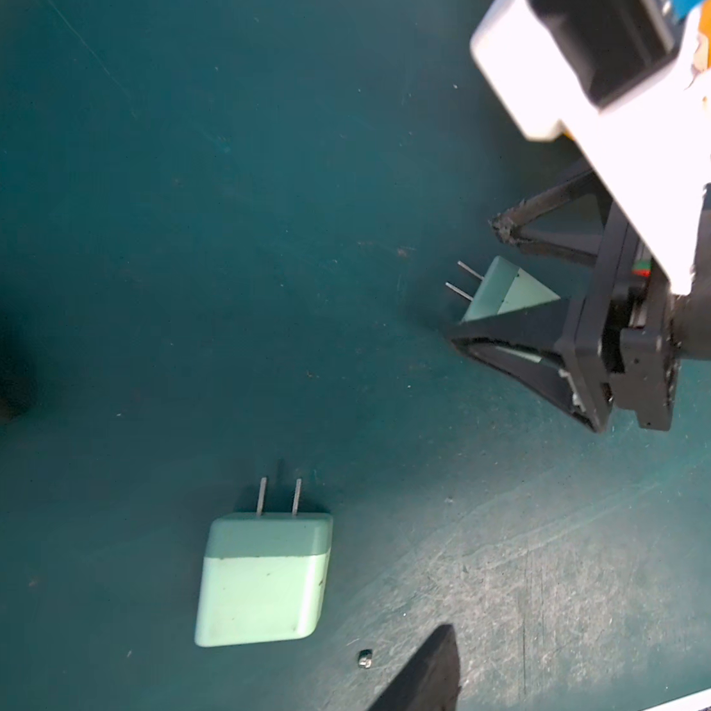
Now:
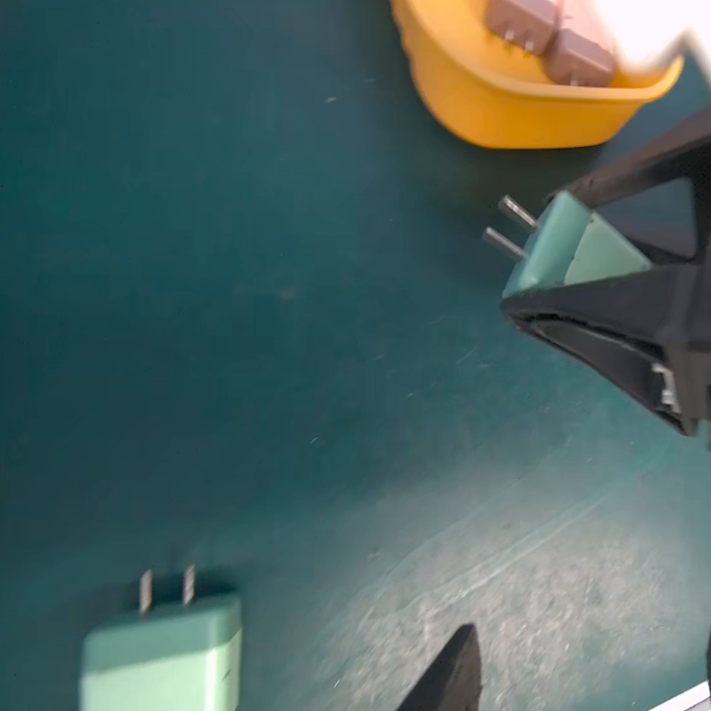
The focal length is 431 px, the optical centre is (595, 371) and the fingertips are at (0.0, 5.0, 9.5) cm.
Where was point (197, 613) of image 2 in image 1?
[303, 521]
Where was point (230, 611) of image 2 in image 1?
[327, 526]
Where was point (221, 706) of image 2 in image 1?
[313, 609]
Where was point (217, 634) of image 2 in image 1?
[318, 543]
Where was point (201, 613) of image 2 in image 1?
[307, 522]
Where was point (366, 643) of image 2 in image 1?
[433, 582]
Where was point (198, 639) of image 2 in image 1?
[303, 544]
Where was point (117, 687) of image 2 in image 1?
[233, 571]
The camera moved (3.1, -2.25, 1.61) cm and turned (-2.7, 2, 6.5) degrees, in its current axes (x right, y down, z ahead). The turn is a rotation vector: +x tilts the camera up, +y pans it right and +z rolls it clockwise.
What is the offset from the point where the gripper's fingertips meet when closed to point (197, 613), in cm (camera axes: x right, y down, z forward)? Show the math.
Same point in image 1: (303, 521)
Lens distortion: small
Corrected for the turn = (303, 521) rotated by (2.7, -2, -6.5) degrees = (304, 535)
Shift in x = 304 − 197 = 107 px
Pixels from centre = 304 − 595 = -291 px
Depth = (focal length × move right − pixels from centre × move ahead) / shift = (431 × 3.1 − (-291) × 1.61) / 107 = (1336.1 − (-468.51)) / 107 = 1804.61 / 107 = 16.9 cm
Right of the camera ≈ -15.7 cm
Down from the camera ≈ 8.9 cm
Offset = (right, down, depth) − fingertips = (-15.7, 8.9, 16.9) − (0.0, 5.0, 9.5) = (-15.7, 3.9, 7.4) cm
Between the fingers? no
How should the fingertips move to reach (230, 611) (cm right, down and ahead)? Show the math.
Same point in image 1: (327, 526)
Lens distortion: small
Corrected for the turn = (327, 526) rotated by (2.7, -2, -6.5) degrees = (329, 537)
Shift in x = 329 − 230 = 99 px
Pixels from centre = 329 − 595 = -266 px
Depth = (focal length × move right − pixels from centre × move ahead) / shift = (431 × 3.1 − (-266) × 1.61) / 99 = (1336.1 − (-428.26)) / 99 = 1764.36 / 99 = 17.8 cm
Right of the camera ≈ -15.1 cm
Down from the camera ≈ 9.2 cm
Offset = (right, down, depth) − fingertips = (-15.1, 9.2, 17.8) − (0.0, 5.0, 9.5) = (-15.1, 4.2, 8.3) cm
Between the fingers? no
